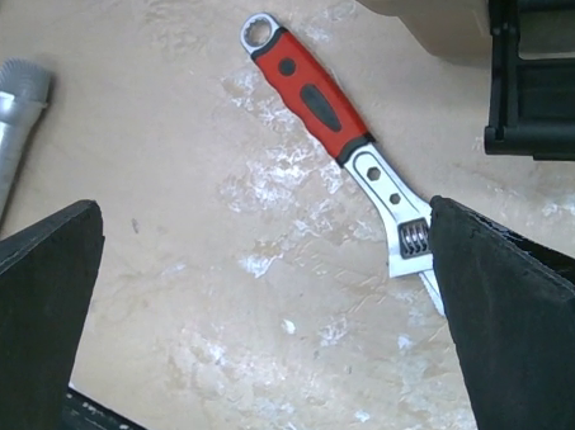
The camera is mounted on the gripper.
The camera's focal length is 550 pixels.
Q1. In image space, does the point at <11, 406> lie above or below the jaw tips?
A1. Below.

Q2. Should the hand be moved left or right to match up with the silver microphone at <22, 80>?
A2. left

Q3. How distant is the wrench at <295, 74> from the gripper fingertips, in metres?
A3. About 0.246 m.

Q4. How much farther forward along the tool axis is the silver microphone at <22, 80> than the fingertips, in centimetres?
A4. 28.2 cm forward.

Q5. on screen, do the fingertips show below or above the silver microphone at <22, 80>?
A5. Below.

